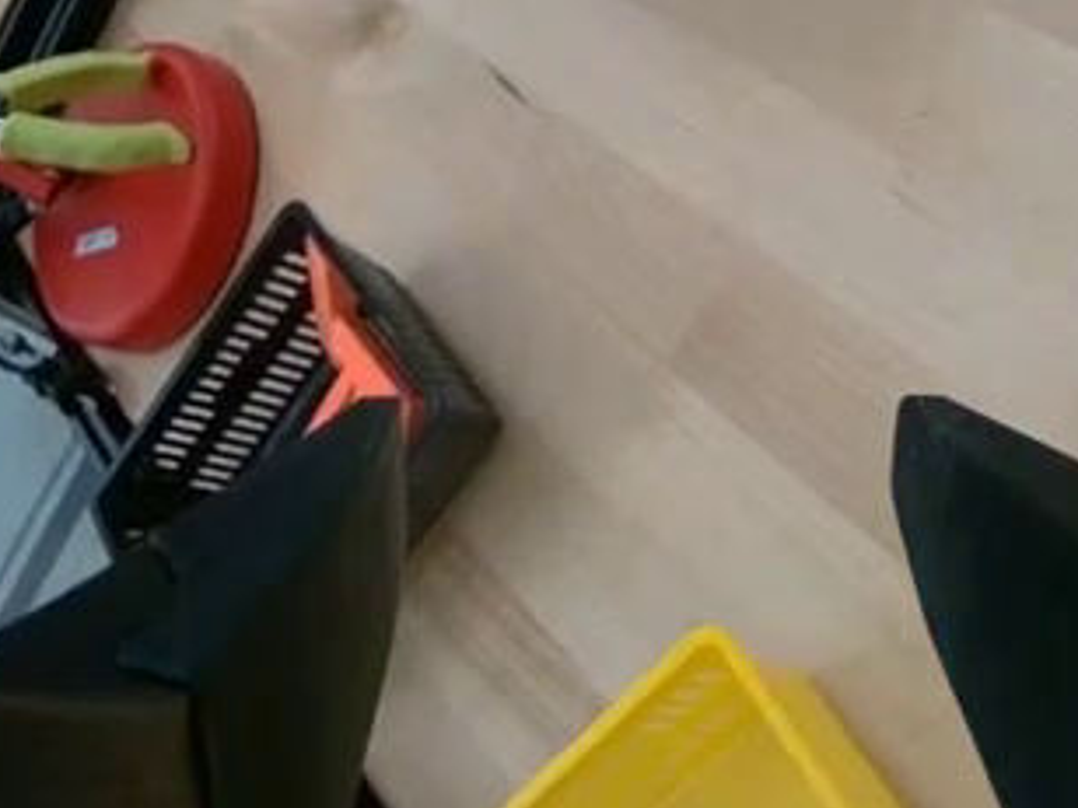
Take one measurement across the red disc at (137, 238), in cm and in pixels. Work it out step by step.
Physical size ≈ 13.8 cm
Edge pixels: (105, 344), (194, 53)
Apparent size = sqrt((194 - 105)^2 + (344 - 53)^2) = 304 px
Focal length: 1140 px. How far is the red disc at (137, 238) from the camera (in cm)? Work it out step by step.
Distance from the camera = focal length * physical size / apparent size = 1140 * 13.8 / 304 = 51.8 cm
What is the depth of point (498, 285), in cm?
41.1
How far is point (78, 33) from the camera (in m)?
0.613
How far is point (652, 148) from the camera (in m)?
0.383
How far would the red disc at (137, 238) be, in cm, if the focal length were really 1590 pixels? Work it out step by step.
Distance from the camera = focal length * physical size / apparent size = 1590 * 13.8 / 304 = 72.2 cm
